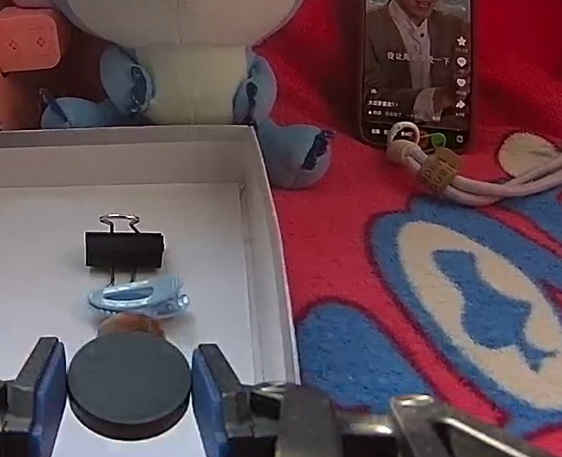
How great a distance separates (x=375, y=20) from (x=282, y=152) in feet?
0.425

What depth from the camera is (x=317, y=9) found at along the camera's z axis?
405 millimetres

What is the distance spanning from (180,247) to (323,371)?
0.096 m

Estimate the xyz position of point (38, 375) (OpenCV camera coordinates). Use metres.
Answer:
(-0.042, 0.027, 0.106)

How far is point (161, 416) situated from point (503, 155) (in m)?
0.333

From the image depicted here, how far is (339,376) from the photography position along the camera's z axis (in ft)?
0.761

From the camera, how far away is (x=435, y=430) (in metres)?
0.086

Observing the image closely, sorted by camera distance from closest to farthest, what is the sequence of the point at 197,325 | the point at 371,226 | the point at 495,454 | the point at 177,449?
1. the point at 495,454
2. the point at 177,449
3. the point at 197,325
4. the point at 371,226

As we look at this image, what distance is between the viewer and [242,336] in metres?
0.245

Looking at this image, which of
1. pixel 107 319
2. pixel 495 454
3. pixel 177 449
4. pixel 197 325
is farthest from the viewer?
pixel 197 325

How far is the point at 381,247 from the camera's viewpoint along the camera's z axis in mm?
302

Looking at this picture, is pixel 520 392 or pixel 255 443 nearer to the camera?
pixel 255 443

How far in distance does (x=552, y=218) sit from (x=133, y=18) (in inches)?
9.71

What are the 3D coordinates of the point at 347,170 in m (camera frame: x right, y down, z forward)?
(0.039, -0.032, 0.367)

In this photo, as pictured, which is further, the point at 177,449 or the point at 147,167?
the point at 147,167

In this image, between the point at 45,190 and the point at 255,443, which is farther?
the point at 45,190

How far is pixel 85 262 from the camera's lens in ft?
0.908

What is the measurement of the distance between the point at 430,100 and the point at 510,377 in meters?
0.220

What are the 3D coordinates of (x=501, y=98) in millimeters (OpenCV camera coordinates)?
(156, -86, 420)

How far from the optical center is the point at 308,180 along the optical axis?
0.345 meters

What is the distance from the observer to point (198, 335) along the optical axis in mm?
244

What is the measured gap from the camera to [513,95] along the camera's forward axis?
0.418 meters

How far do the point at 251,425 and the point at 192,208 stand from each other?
9.05 inches
